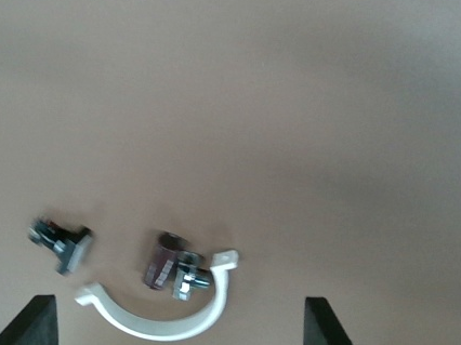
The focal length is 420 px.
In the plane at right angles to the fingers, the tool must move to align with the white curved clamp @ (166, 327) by 4.0 cm to the left and 17.2 cm down.
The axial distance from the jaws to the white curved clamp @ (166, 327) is 33.7 cm.
